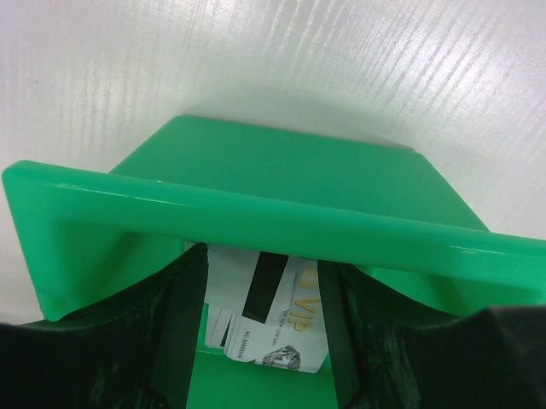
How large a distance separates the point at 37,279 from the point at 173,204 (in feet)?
0.15

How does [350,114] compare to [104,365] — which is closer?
[104,365]

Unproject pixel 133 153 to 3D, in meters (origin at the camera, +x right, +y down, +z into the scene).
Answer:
(-0.042, -0.016, 0.100)

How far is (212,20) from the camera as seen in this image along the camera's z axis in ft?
0.38

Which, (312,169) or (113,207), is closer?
(113,207)

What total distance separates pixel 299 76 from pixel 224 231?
0.07 metres

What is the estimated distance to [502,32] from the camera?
11.4 centimetres

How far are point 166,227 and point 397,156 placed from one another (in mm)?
92

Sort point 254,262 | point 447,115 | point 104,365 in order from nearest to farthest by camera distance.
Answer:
point 104,365 < point 447,115 < point 254,262

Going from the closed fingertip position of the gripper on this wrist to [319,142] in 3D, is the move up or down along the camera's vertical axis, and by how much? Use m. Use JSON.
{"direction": "up", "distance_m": 0.044}

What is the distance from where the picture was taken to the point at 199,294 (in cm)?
13.1

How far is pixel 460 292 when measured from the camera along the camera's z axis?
0.355 feet

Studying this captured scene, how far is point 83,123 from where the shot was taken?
135 mm

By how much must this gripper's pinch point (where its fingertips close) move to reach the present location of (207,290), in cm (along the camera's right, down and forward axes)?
(-2.7, 2.1, 1.2)

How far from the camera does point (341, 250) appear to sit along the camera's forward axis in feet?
0.26

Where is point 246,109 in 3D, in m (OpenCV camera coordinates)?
(-0.011, -0.038, 0.130)

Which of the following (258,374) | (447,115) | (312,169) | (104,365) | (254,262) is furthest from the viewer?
(258,374)

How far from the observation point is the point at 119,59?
0.12 m

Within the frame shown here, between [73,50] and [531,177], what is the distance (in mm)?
189

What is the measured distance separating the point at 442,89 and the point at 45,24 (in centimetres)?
14.5

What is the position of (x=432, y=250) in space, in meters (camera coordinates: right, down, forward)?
(0.036, 0.010, 0.078)

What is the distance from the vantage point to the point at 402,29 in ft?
0.37

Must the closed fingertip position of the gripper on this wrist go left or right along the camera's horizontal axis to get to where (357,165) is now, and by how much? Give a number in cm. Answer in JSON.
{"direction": "right", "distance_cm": 3.4}

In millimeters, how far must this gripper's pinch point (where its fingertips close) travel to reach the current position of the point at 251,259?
8

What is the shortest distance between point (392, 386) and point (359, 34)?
10.8 cm

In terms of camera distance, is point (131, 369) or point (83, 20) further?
point (83, 20)

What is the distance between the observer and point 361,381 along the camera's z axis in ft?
0.25
